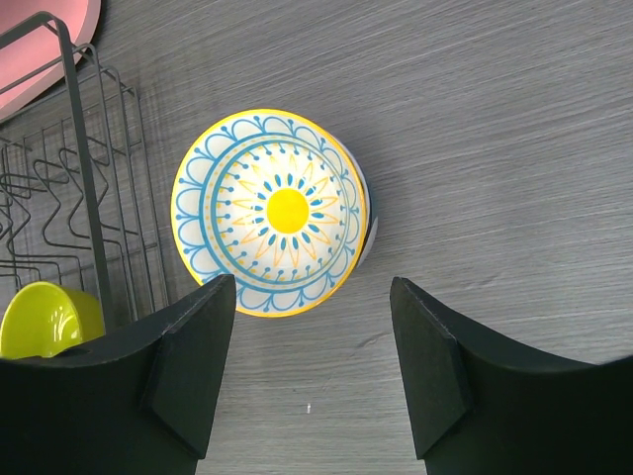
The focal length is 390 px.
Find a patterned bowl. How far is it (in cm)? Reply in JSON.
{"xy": [269, 205], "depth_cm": 27.2}
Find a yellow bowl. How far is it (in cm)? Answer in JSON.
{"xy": [49, 319], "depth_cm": 39.4}
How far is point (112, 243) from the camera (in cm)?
42.1
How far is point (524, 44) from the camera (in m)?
0.293
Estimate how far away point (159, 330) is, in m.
0.089
